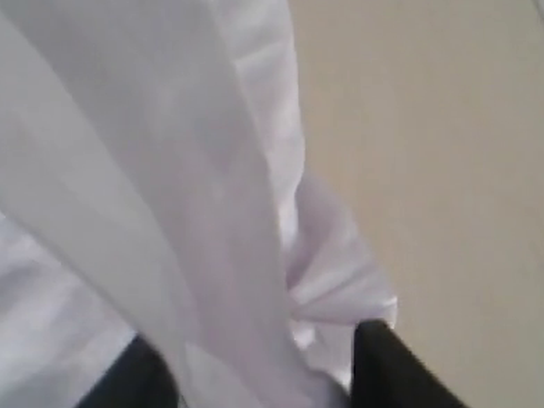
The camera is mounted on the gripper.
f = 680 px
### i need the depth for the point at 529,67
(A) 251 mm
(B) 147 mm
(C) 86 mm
(A) 251 mm

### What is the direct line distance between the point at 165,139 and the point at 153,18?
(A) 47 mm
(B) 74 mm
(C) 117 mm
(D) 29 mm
(D) 29 mm

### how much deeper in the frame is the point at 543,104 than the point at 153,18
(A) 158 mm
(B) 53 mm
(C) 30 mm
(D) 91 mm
(D) 91 mm

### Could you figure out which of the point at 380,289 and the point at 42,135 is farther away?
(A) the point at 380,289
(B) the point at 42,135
(A) the point at 380,289

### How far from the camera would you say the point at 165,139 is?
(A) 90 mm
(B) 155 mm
(B) 155 mm

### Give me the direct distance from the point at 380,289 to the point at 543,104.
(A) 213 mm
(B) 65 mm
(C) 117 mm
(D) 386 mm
(C) 117 mm

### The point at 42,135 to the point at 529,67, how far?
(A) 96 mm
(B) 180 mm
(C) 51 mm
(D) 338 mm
(B) 180 mm

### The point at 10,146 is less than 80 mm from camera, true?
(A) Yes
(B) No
(B) No

